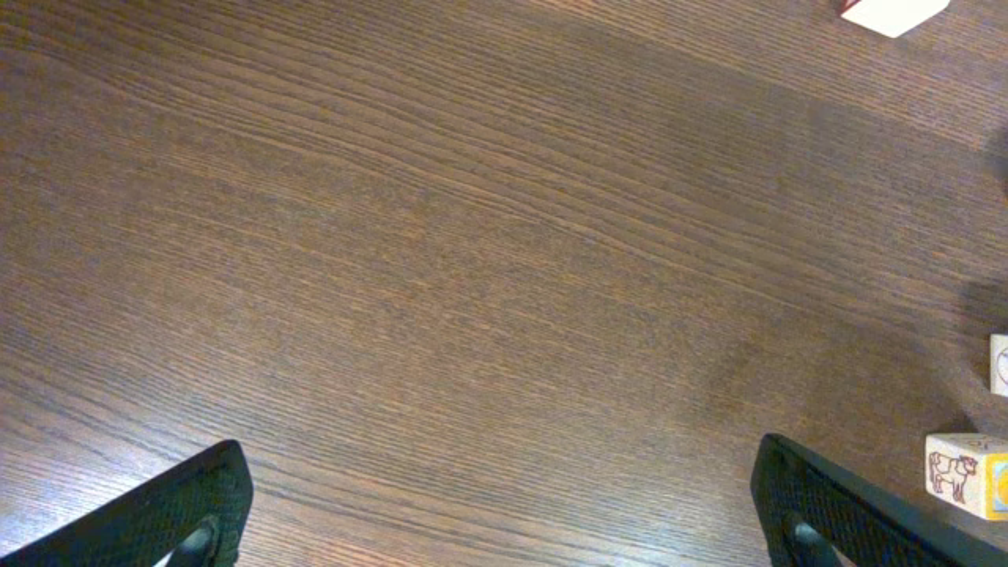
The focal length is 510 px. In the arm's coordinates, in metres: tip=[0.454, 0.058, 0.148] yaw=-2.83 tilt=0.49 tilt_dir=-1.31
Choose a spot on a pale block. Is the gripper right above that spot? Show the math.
Pale block: at (964, 455)
Going straight down, the gripper lands at: (493, 361)
Offset right in the picture ≈ 0.222 m
Offset up in the picture ≈ -0.039 m
Picture right, in the arm's axes = (cos(yaw), sin(yaw)) = (cos(-2.83), sin(-2.83)) = (-0.952, -0.307)
Picture up, in the arm's axes = (-sin(yaw), cos(yaw)) = (0.307, -0.952)
Move = offset right × picture right + offset up × picture up = 0.222 × (-0.952, -0.307) + (-0.039) × (0.307, -0.952) = (-0.223, -0.031) m
Target = tip + move = (0.454, 0.058) + (-0.223, -0.031) = (0.231, 0.027) m
Distance to move = √((-0.223)² + (-0.031)²) = 0.225 m
Lined up (within 0.02 m)? 0.225 ≥ 0.02, so no
